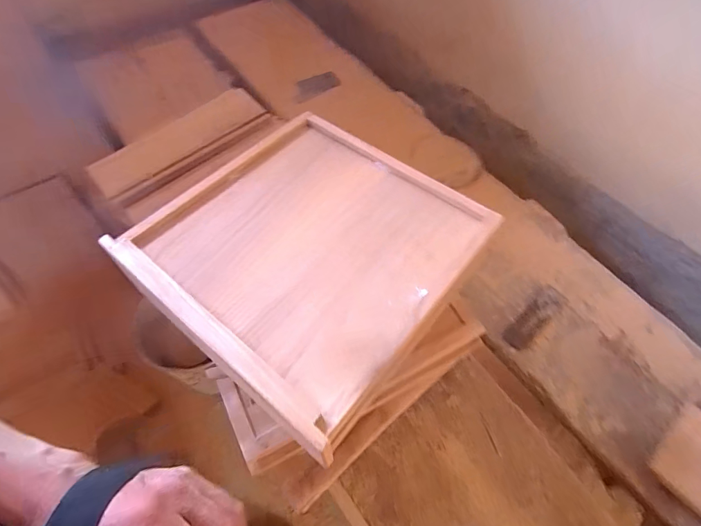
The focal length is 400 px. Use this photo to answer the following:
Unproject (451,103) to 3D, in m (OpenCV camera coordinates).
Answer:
(0.293, -0.464, 1.155)

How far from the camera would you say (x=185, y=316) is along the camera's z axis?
0.444 m

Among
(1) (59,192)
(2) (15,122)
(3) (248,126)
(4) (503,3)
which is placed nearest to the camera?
(3) (248,126)

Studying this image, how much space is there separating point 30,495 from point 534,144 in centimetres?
113.1

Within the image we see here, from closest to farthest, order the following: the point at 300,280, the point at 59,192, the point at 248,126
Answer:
the point at 300,280, the point at 248,126, the point at 59,192

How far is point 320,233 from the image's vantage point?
53.3 cm

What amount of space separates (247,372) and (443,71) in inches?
42.02

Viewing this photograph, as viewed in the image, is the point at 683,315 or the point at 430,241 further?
the point at 683,315

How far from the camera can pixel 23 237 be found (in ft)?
4.773

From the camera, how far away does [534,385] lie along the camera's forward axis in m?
0.709

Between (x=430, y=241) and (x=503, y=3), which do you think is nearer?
(x=430, y=241)

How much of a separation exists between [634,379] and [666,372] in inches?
2.39

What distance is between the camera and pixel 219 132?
0.803m

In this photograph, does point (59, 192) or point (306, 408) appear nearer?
point (306, 408)

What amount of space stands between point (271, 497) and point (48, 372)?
0.909 meters

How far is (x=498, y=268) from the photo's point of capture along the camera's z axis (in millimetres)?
812

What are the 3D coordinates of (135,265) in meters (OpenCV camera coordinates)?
(-0.258, 0.003, 0.475)

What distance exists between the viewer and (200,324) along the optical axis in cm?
43.5

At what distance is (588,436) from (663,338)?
10.12 inches

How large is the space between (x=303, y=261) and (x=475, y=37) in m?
0.869

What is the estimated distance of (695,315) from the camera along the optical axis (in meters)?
0.845

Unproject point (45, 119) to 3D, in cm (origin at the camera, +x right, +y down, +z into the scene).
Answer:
(-102.3, -48.1, 132.9)

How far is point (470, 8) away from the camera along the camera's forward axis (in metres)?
0.989
